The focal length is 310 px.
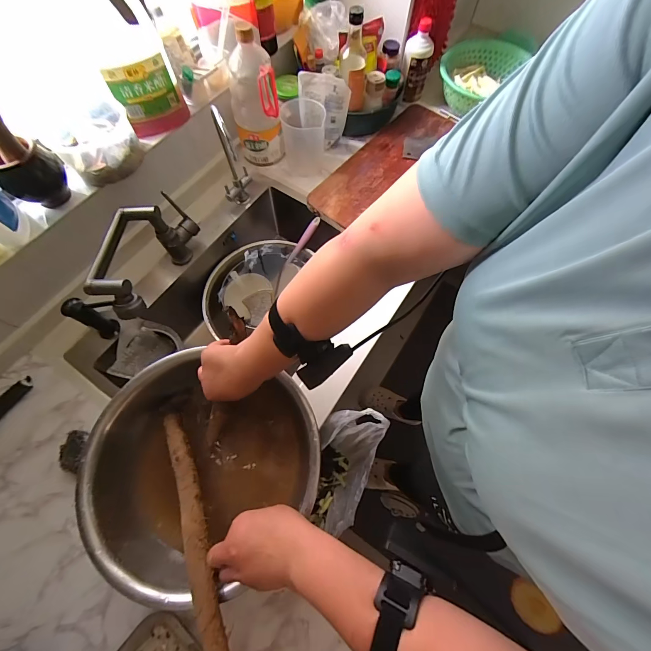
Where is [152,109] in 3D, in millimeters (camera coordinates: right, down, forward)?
(-350, -437, 630)

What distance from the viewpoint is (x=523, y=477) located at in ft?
0.623

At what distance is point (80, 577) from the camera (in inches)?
19.67

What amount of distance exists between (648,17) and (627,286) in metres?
0.122

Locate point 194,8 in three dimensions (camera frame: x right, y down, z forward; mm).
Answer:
(-282, -680, 669)

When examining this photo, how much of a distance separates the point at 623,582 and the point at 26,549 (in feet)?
2.526

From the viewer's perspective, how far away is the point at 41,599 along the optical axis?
488 mm

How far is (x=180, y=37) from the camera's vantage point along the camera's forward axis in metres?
0.649

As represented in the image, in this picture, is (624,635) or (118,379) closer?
(624,635)

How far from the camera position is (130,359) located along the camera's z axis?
0.656 m

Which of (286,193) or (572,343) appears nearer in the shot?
(572,343)

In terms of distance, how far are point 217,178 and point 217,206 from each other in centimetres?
6.6

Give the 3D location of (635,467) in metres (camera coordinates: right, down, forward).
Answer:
(0.145, 0.066, 0.146)

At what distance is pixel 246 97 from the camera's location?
0.689 m

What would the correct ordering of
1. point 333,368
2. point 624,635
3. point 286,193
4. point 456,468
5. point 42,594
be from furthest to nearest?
point 286,193 → point 42,594 → point 333,368 → point 456,468 → point 624,635

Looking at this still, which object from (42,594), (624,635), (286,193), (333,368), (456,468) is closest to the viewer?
(624,635)

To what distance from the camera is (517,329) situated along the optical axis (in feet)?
0.670

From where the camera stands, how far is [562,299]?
0.178 meters

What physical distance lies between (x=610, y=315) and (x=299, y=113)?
2.802ft

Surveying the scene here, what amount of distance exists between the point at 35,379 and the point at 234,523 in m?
0.544

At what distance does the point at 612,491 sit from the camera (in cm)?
15.3

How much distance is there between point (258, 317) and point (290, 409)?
0.237m

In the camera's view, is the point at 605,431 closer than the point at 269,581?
Yes
